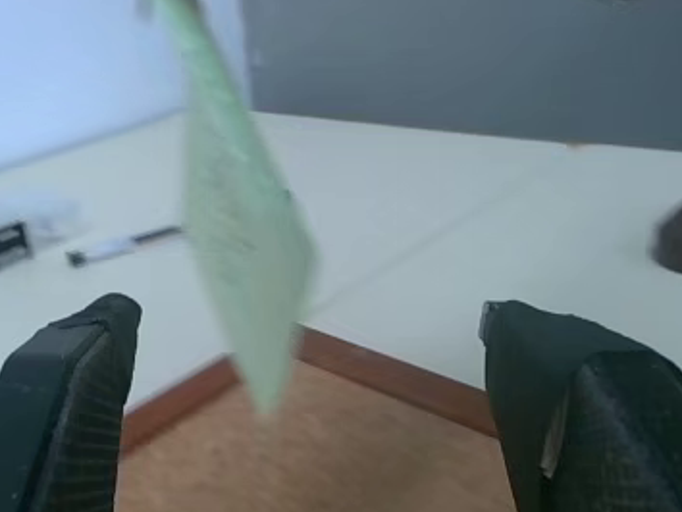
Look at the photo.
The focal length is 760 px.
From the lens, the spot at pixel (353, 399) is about 26.9 centimeters away.
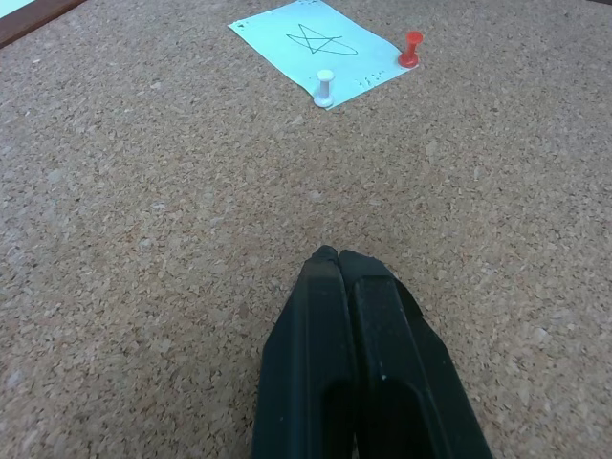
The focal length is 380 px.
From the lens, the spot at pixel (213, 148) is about 13.4 centimeters away.
